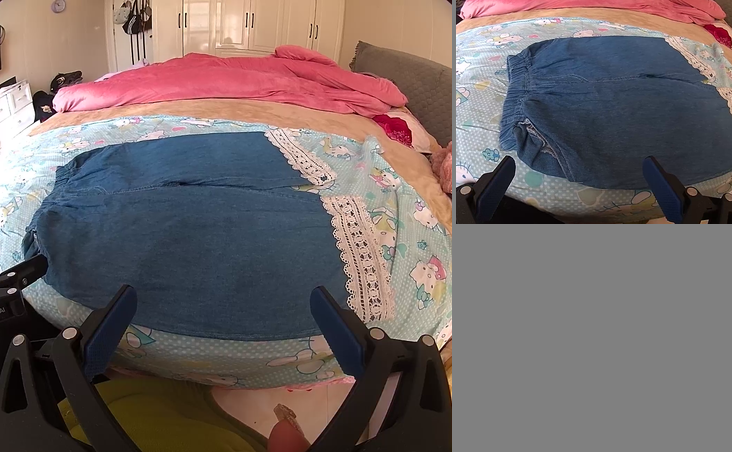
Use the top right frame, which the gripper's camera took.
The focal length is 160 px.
deeper of pixel (651, 25) and pixel (566, 112) ... pixel (651, 25)
pixel (695, 87) distance from viewpoint ... 282 mm
viewer distance to the gathered waistband at (516, 96) ... 218 mm
far object pixel (673, 128) vs pixel (596, 200) ... pixel (673, 128)
distance camera to pixel (531, 151) ... 161 mm
